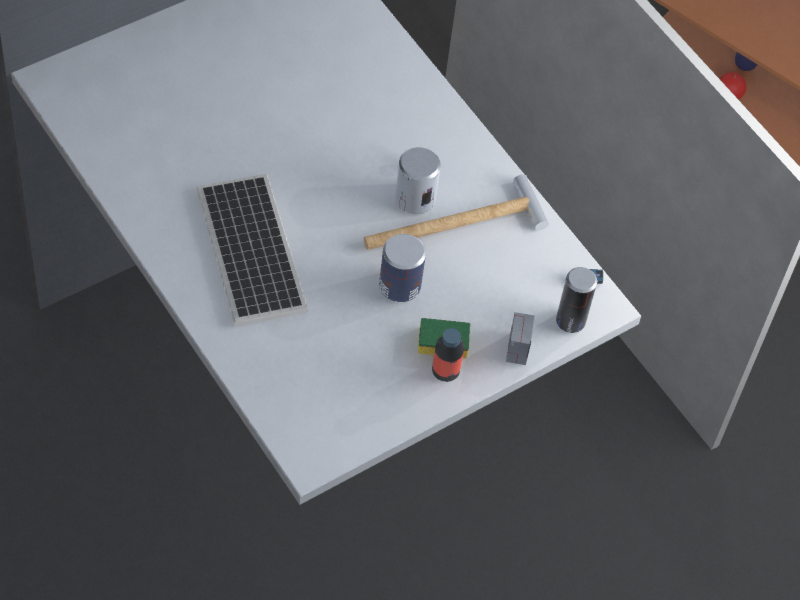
Q: Range to the can located at 417,180? Answer in centimetres.
A: Approximately 343 centimeters
Q: Determine whether the keyboard located at 251,250 is positioned at a distance of less than 500 centimeters from the camera. Answer yes or no.
A: Yes
Q: From the camera, how far is the hammer located at 472,216? Answer in centimetres.
A: Approximately 350 centimeters
Q: For the log: distance between the hammer located at 472,216 and the surface at 217,261? Answer in centimetres.
A: Approximately 46 centimeters
Q: In this picture, how far from the camera is the surface at 174,244? Answer in centimetres.
A: Approximately 345 centimeters
Q: For this image, determine the depth of the surface at 504,317. Answer in centimetres.
A: Approximately 341 centimeters
Q: Say the depth of the surface at 210,201. Answer in centimetres.
A: Approximately 348 centimeters
Q: Quick one: depth of the surface at 217,261? Answer in centimetres.
A: Approximately 342 centimeters
